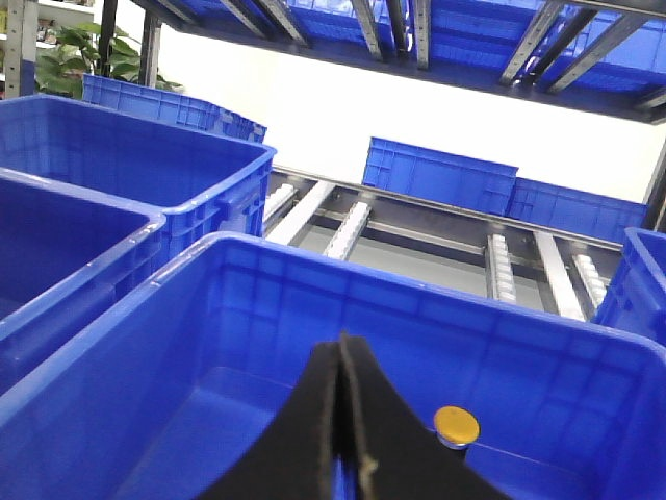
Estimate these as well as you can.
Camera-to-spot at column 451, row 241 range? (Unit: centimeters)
97.8 cm.
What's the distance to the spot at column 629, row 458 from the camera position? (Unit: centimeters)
40.7 cm.
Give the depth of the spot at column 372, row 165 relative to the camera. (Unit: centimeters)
115.6 cm.
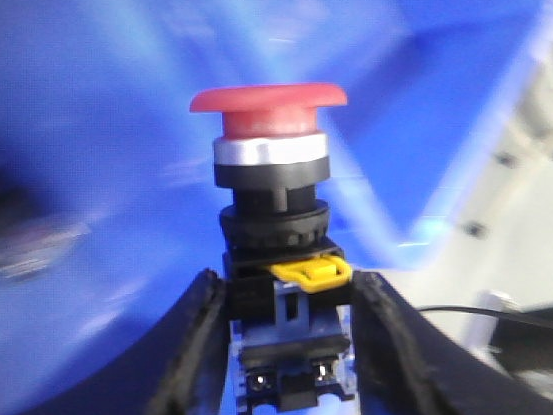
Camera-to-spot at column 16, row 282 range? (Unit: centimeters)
26.4 cm.
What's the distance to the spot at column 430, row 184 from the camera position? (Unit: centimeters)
31.7 cm.
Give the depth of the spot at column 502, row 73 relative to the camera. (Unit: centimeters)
41.5 cm.
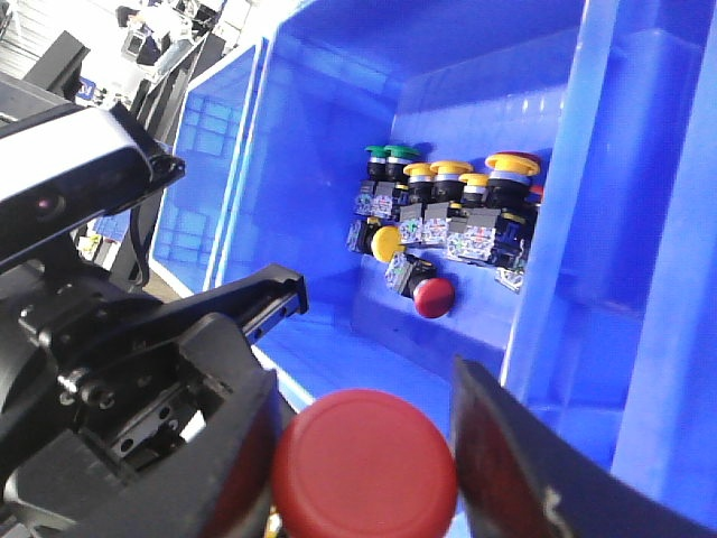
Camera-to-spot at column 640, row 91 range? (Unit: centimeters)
20.0 cm.
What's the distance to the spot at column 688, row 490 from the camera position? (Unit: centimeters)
15.2 cm.
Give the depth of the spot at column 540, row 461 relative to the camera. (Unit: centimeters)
7.7 cm.
